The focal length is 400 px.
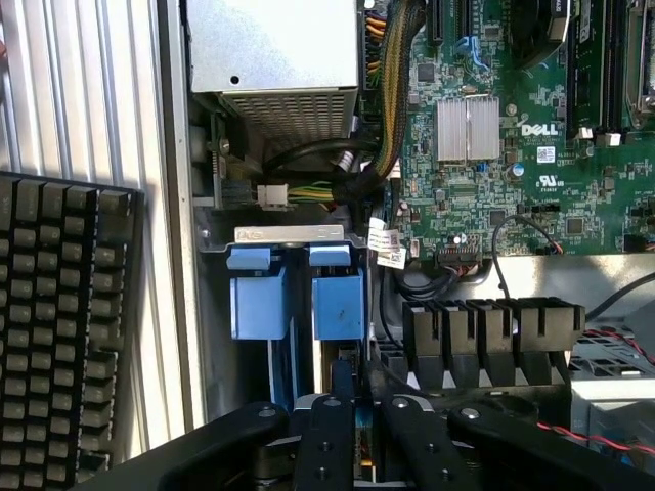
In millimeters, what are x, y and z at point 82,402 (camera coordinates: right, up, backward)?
(-189, -118, -307)

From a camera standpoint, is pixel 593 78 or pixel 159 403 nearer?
pixel 593 78

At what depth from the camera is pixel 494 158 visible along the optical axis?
285 millimetres

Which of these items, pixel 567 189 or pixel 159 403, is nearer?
pixel 567 189

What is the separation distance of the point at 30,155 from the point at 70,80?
0.069m

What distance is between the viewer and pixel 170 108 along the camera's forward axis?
148 mm

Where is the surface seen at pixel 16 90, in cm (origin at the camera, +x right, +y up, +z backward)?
(-24.8, 12.8, -31.9)

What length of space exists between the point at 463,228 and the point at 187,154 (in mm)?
217

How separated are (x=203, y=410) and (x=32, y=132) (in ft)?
0.969

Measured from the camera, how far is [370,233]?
24.3cm

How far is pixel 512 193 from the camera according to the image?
298mm

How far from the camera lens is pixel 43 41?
0.315 m

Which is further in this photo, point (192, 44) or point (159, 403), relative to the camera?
point (159, 403)

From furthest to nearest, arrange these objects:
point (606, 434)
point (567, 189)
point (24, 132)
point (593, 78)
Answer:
1. point (24, 132)
2. point (567, 189)
3. point (593, 78)
4. point (606, 434)

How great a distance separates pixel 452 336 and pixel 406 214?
10.4cm

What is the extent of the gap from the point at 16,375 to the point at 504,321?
1.165 ft

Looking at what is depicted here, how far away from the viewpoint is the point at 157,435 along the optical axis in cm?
35.0

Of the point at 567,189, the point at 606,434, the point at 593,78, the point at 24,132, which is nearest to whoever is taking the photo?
the point at 606,434

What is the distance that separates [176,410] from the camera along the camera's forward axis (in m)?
0.346

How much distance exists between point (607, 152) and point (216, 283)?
0.970 ft

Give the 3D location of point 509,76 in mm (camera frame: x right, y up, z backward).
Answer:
(132, 126, -290)

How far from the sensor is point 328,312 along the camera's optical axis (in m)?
0.167

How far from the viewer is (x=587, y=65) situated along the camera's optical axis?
273 mm
